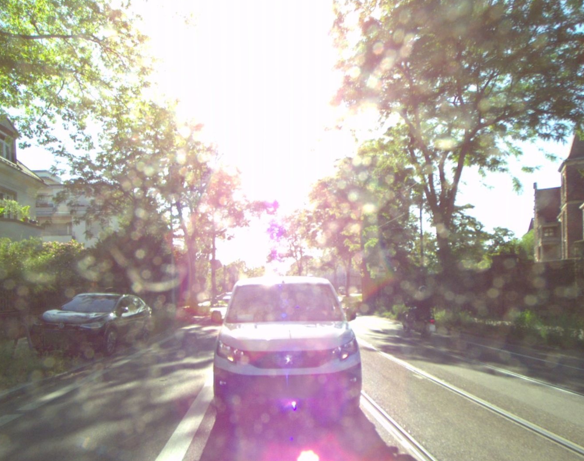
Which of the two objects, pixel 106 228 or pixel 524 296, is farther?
pixel 106 228

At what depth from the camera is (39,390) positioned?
6732 millimetres

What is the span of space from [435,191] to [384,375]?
9833 millimetres

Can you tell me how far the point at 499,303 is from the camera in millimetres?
17566

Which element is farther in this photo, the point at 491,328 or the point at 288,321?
the point at 491,328

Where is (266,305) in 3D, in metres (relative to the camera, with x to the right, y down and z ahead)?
(-0.45, 1.27, 6.59)

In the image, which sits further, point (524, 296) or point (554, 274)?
point (524, 296)

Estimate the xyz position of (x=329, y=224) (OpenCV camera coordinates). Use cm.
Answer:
(390, -41, 4411)

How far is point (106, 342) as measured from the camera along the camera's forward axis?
9655 millimetres

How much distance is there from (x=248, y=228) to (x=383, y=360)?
30922mm

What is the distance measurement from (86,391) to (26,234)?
16.9 meters

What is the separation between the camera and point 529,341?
34.3ft

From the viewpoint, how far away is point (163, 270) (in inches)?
1175

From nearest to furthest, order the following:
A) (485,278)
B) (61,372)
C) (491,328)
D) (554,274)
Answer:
(61,372) → (491,328) → (554,274) → (485,278)

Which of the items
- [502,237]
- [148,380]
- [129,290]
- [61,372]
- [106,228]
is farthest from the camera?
[502,237]

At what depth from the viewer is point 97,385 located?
719cm

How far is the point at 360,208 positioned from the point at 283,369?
23.1 meters

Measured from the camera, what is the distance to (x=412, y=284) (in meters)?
28.1

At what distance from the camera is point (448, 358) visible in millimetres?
9538

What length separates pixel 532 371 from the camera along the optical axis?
7.94m

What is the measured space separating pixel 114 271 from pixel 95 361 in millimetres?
18120

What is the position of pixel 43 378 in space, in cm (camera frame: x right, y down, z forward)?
(-463, 275, 700)

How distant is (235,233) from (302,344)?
37855 millimetres
